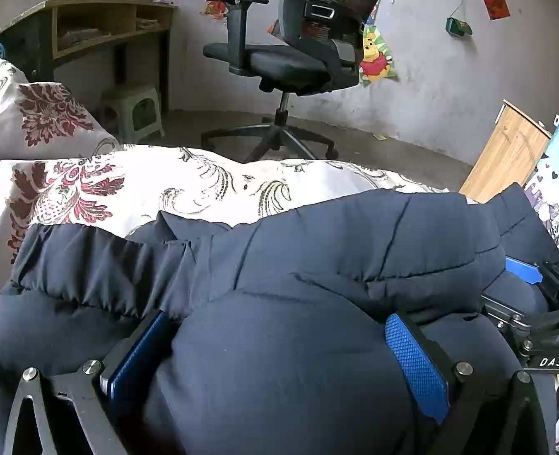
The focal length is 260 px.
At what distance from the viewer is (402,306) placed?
4.56 inches

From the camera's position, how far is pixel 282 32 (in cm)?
52.1

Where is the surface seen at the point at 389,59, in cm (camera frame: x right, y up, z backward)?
(71.4, 109.4, -126.9)

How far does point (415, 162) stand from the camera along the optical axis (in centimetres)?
150.2

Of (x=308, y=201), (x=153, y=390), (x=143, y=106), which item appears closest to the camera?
(x=153, y=390)

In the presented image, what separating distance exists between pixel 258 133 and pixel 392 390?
103.4 centimetres

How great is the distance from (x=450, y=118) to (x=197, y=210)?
84.79 inches

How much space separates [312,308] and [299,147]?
92.3cm

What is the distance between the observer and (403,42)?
1162 mm

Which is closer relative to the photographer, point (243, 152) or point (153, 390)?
point (153, 390)

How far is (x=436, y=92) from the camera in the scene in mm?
1404

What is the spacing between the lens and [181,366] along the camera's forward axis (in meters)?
0.084

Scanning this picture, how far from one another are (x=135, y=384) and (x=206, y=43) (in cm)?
159.5

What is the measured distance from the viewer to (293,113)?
5.092 ft

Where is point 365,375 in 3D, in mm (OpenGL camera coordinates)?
(32, -55, -79)

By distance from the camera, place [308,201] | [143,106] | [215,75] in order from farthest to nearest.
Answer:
[215,75]
[143,106]
[308,201]

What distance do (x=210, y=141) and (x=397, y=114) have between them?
1.327m

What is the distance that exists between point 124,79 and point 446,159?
2.449 metres

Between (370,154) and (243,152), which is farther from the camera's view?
(370,154)

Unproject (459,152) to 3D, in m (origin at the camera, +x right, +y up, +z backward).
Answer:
(1.613, 0.681, -1.771)

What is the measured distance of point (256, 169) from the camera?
0.247 metres

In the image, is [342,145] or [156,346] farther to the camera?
[342,145]

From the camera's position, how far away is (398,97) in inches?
57.62
